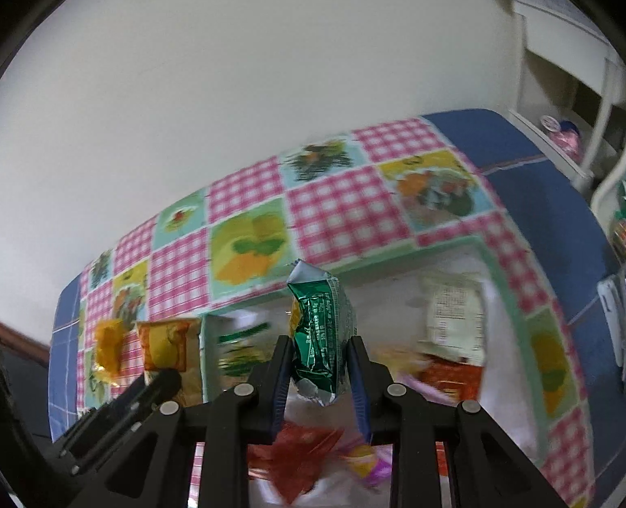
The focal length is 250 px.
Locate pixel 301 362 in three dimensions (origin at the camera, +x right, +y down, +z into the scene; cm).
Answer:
(-0.5, 4.8, 10.3)

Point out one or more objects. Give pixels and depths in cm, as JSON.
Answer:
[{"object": "tray", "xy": [511, 299], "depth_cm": 16.5}, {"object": "beige packet", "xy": [169, 347], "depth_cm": 15.1}, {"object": "green foil snack packet", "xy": [320, 328], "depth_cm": 10.6}]

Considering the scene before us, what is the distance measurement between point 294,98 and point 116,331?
432mm

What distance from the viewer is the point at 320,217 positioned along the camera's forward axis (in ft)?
0.956

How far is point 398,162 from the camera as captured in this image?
305 millimetres

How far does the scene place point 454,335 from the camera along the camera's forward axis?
0.565 feet

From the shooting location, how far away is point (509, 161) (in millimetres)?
269

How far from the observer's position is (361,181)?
302 millimetres

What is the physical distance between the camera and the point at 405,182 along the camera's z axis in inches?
11.25

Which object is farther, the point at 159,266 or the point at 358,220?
the point at 159,266

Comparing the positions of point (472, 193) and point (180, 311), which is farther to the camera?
point (180, 311)

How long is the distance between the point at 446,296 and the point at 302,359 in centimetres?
14.9

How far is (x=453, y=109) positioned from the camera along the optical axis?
0.349 m

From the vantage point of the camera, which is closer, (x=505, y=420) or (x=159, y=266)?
(x=505, y=420)

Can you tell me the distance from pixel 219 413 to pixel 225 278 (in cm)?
24.2

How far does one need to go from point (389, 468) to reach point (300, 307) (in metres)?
0.139

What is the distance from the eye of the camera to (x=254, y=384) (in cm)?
7.8

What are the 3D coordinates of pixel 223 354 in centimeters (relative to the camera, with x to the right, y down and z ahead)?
(-8.8, 9.6, 21.9)
